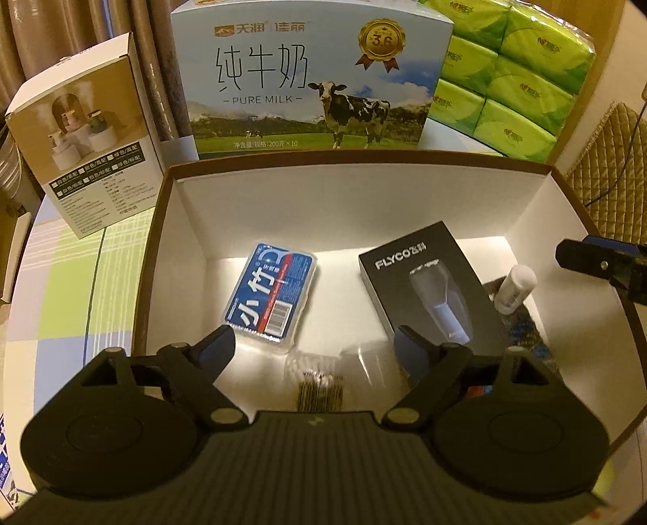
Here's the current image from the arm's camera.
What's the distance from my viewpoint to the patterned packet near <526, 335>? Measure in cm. Depth: 20.4 centimeters.
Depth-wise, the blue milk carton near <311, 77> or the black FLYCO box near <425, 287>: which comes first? Pretty sure it's the black FLYCO box.
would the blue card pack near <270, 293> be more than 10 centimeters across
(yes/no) no
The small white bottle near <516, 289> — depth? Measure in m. That's 0.196 meters.
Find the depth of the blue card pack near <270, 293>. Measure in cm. About 21.1 centimeters.
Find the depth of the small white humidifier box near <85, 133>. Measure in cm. I'd estimate 18.0 centimeters.
